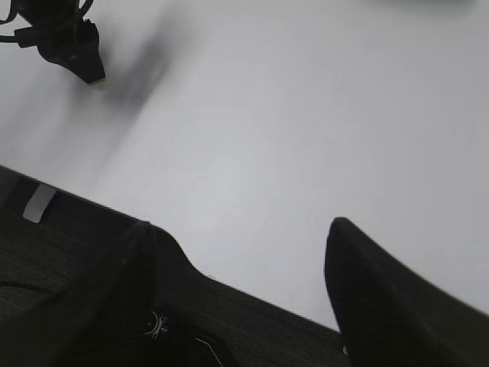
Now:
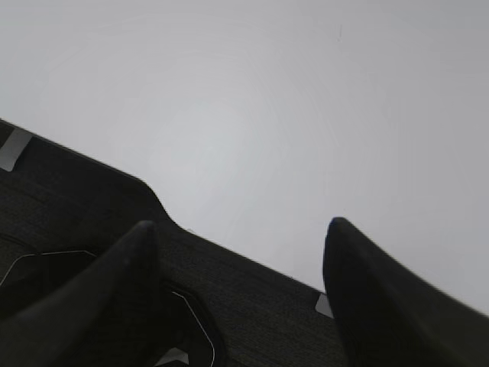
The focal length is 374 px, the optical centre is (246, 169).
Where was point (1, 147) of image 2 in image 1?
[29, 200]
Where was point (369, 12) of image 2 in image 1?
[368, 62]
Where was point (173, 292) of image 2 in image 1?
[196, 339]
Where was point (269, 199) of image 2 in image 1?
[285, 242]
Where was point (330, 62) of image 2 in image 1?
[334, 110]
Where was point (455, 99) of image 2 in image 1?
[457, 138]
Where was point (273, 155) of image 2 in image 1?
[287, 200]
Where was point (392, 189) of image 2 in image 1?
[403, 228]
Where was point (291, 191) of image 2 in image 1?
[305, 234]
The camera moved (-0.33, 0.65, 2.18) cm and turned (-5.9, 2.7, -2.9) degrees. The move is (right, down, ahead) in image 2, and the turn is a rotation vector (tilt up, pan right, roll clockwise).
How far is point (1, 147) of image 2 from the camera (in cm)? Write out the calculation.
In image 1: (29, 200)
Lens distortion: small
With the camera's turn undone = (29, 200) rotated by (5.9, -2.7, 2.9) degrees = (5, 150)
Parallax in x = 5 - 1 = 4 px, too small to triangulate
Depth by eye: about 108.8 cm
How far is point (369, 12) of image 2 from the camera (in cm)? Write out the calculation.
In image 1: (368, 62)
Lens distortion: small
With the camera's turn undone = (368, 62) rotated by (5.9, -2.7, 2.9) degrees = (359, 27)
Parallax in y = 27 - 12 = 15 px
Pixels from centre = 27 - 169 = -142 px
Depth = (focal length * move down - pixels from centre * move ahead) / parallax = (374 * 0.65 - (-142) * 2.18) / 15 = (243.1 - (-309.56)) / 15 = 552.66 / 15 = 36.8 cm
